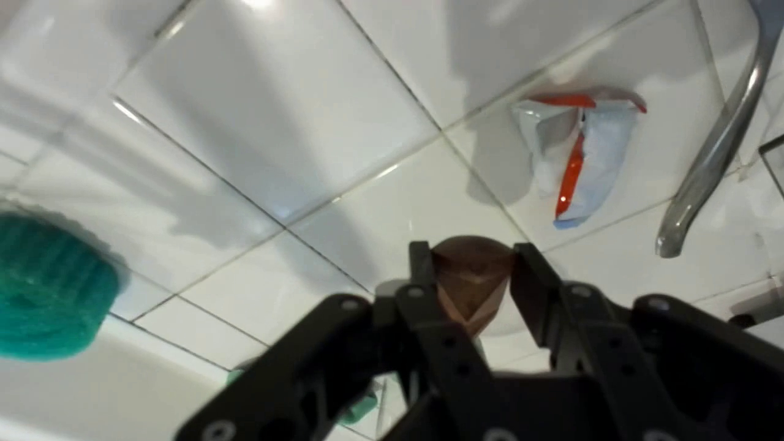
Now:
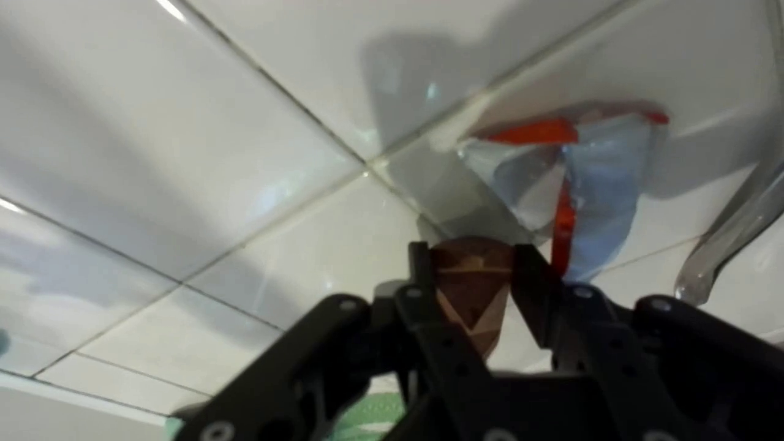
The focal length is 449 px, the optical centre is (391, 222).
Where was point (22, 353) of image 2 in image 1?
[135, 295]
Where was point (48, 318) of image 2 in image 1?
[171, 259]
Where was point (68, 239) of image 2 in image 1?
[216, 185]
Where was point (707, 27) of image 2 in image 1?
[665, 43]
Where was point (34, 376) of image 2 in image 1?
[134, 321]
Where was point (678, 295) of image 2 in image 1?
[658, 249]
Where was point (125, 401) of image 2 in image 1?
[199, 352]
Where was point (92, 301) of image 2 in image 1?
[211, 244]
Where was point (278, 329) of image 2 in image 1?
[346, 277]
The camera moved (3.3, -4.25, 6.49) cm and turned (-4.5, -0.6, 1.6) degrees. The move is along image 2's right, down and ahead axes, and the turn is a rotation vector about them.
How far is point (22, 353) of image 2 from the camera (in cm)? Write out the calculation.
Match in image 1: (135, 295)
Lens distortion: small
With the camera's turn undone = (135, 295) rotated by (4.5, 0.6, -1.6) degrees = (145, 266)
Parallax in x = 145 - 22 = 123 px
Pixels from centre = 145 - 391 = -246 px
Depth = (focal length * move right - pixels from centre * move ahead) / parallax = (449 * 3.3 - (-246) * 6.49) / 123 = (1481.7 - (-1596.54)) / 123 = 3078.24 / 123 = 25.0 cm
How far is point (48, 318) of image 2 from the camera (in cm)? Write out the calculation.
Match in image 1: (171, 259)
Lens distortion: small
With the camera's turn undone = (171, 259) rotated by (4.5, 0.6, -1.6) degrees = (178, 230)
Parallax in x = 178 - 48 = 130 px
Pixels from centre = 178 - 391 = -213 px
Depth = (focal length * move right - pixels from centre * move ahead) / parallax = (449 * 3.3 - (-213) * 6.49) / 130 = (1481.7 - (-1382.37)) / 130 = 2864.07 / 130 = 22.0 cm
